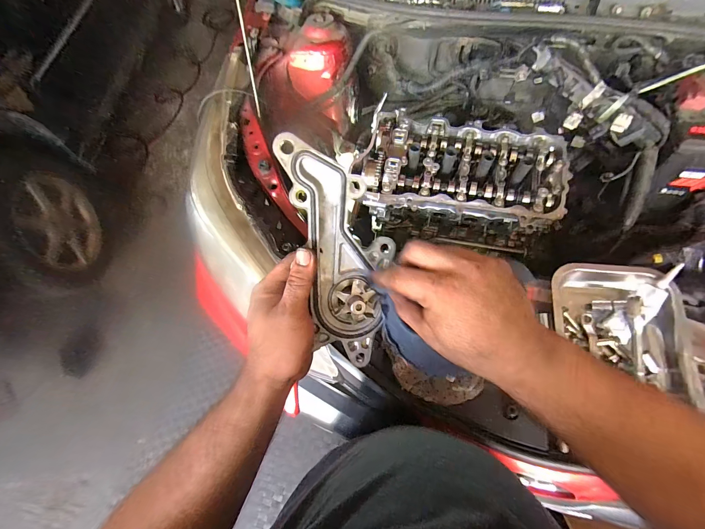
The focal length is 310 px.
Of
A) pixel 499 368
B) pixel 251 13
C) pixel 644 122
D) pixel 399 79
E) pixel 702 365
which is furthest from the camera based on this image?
pixel 399 79

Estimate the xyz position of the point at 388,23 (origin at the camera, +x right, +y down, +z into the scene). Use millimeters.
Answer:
(86, -580, 752)

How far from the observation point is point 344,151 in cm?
98.9

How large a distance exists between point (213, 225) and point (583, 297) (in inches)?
27.66

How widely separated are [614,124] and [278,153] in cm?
77.1

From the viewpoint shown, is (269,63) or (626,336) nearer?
(626,336)

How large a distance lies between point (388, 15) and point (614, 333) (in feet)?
2.662

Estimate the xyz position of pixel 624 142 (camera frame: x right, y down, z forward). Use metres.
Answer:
(0.587, -0.262, 0.673)

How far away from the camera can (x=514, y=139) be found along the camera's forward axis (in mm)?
737

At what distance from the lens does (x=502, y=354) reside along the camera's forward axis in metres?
0.210

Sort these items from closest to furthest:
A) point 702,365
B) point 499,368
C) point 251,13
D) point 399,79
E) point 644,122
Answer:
1. point 499,368
2. point 702,365
3. point 644,122
4. point 251,13
5. point 399,79

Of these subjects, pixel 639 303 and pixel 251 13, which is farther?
pixel 251 13

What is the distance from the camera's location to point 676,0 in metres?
0.600

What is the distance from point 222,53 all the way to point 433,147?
538 mm

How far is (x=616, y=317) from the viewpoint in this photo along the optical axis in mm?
510

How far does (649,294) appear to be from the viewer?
0.497 metres

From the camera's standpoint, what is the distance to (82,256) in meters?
1.101

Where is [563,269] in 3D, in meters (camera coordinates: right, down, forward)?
(0.351, 0.009, 0.519)

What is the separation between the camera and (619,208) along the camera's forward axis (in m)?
0.706

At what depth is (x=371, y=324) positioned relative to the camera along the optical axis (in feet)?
1.018

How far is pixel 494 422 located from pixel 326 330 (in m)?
0.356

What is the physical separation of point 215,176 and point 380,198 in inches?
14.20

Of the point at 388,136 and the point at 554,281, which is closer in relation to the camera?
the point at 554,281
